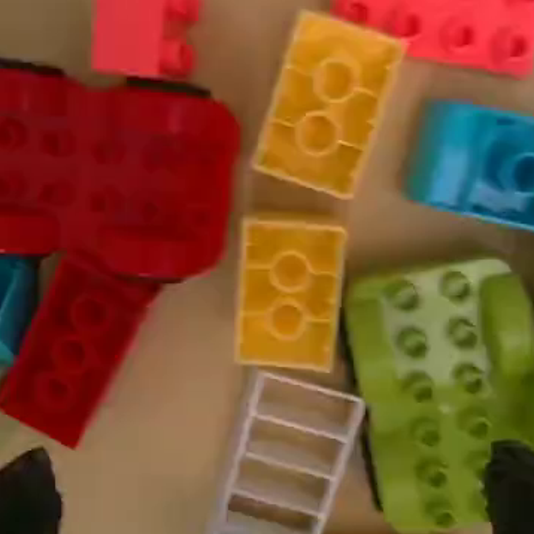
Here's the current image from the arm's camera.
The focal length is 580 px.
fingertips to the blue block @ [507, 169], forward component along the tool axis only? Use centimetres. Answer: 10.0 centimetres.
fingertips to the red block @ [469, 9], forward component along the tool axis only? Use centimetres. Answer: 12.3 centimetres.
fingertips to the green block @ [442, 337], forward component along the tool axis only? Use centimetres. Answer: 8.9 centimetres.
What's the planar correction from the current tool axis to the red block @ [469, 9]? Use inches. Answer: 2.4 inches to the right, 2.6 inches up.
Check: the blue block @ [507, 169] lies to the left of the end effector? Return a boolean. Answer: False
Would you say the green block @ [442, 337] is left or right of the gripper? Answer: Right.
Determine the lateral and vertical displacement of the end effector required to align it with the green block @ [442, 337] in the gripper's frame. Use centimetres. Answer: 5.5 centimetres to the right, 3.2 centimetres down.
